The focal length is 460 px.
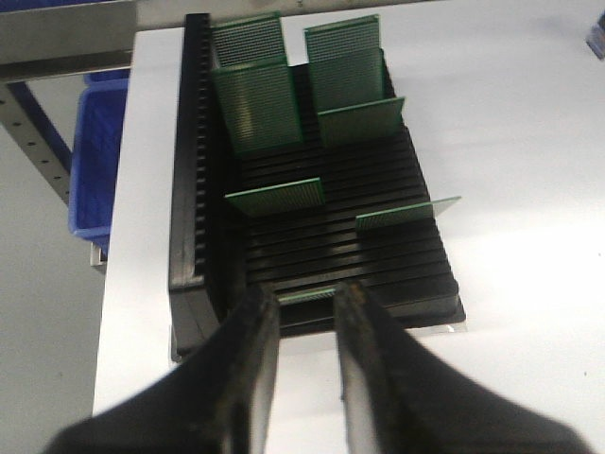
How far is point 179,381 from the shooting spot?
0.072 meters

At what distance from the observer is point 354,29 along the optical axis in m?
0.365

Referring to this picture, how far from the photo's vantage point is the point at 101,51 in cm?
54.7

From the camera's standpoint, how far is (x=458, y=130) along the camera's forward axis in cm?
42.9

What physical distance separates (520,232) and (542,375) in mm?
109

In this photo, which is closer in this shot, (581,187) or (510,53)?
(581,187)

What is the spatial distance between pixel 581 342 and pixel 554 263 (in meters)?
0.060

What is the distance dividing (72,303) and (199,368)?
1225mm

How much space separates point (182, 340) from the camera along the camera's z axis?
0.996ft

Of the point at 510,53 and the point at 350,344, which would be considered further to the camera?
the point at 510,53

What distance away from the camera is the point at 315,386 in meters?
0.312

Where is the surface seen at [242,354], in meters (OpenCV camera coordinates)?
(-0.011, 0.026, 0.082)

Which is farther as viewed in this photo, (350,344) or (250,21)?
(250,21)

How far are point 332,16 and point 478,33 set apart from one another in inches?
6.35

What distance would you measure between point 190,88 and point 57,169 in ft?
2.170

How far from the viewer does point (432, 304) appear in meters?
0.310

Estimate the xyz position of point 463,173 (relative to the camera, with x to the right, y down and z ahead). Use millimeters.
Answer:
(139, -28, 402)

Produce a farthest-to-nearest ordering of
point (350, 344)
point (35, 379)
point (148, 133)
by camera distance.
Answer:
point (35, 379) → point (148, 133) → point (350, 344)

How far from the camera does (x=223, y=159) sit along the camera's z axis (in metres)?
0.355

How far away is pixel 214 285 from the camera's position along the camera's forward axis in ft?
0.921

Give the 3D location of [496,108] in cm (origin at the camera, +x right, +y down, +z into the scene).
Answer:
(18.3, -9.2, 44.2)

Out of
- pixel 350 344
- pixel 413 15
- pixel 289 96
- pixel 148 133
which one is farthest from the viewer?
pixel 413 15

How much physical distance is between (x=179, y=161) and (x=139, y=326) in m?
0.128
